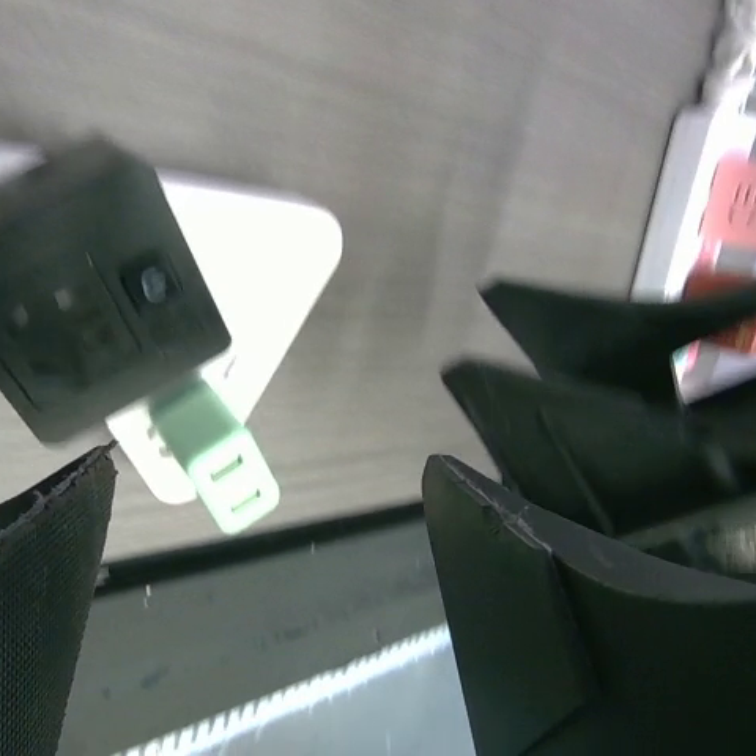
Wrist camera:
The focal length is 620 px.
**Swiping the black cube-shaped plug at pixel column 62, row 274 toward the gripper: left or right, from the camera's view?**
Right

**If every pixel's y were replaced by height minus y, which side would the green plug at pixel column 202, row 433 land on, left or right?**
Left

**Reading the photo row by row from the bottom, which of the green plug at pixel column 202, row 433 or the black cube-shaped plug at pixel column 62, row 274 would you reach first?**
The green plug

**To move the view from the green plug at pixel column 202, row 433 over to the black cube-shaped plug at pixel column 62, row 274, should the camera pan left or right?**
Left

**If both were the same real size, which would look smaller in the photo: the green plug at pixel column 202, row 433 or the black cube-shaped plug at pixel column 62, row 274?**
The green plug

